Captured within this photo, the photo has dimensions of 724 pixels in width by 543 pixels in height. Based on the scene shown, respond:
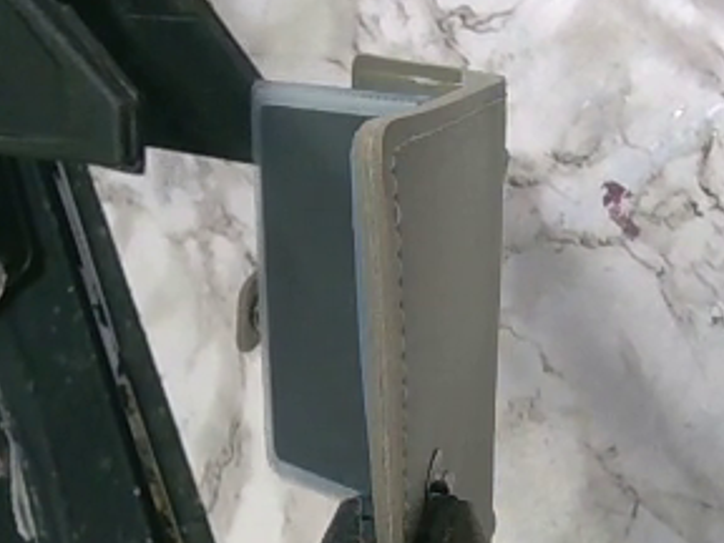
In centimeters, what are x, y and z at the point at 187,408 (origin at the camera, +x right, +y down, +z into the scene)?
(-7.5, 6.0, 43.5)

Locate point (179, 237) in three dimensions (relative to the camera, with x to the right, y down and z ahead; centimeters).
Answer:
(-8.4, -1.5, 47.5)

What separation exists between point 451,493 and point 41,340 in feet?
1.334

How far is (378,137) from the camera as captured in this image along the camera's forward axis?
105 mm

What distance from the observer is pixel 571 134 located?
36.3 centimetres

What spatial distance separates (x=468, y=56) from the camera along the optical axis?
0.406 m

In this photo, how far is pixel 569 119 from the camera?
0.366m

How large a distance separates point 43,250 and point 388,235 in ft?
1.493

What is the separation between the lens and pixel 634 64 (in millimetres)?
357

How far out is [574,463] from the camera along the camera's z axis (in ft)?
1.040

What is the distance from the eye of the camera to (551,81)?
37.6 cm

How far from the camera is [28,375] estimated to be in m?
0.508

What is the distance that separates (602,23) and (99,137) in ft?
0.780

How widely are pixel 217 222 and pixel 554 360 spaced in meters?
0.190

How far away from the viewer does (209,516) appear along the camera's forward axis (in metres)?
0.405

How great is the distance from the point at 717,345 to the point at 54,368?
1.081ft

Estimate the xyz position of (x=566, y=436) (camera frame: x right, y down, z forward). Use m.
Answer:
(0.069, 0.055, 0.322)

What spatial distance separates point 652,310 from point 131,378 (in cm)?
25.4
